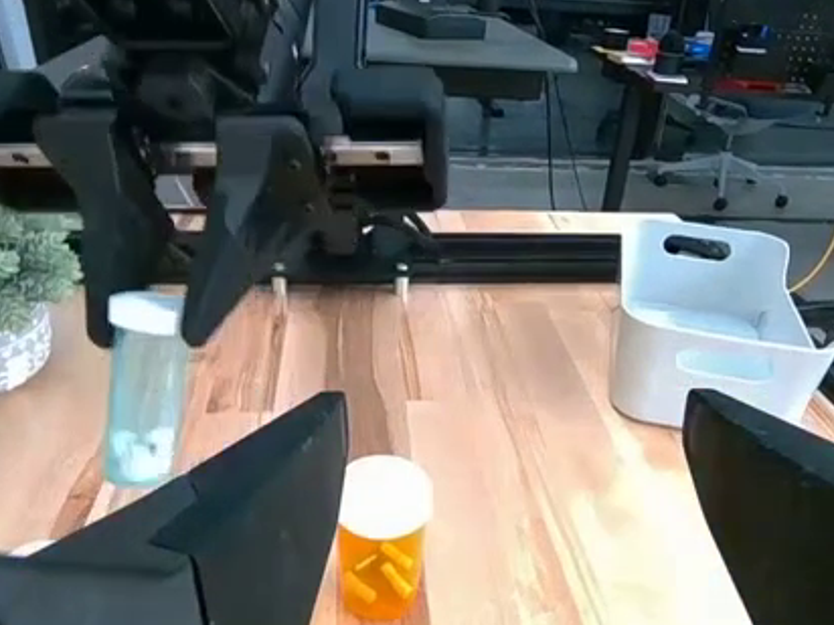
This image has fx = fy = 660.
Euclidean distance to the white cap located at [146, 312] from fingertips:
14.9 cm
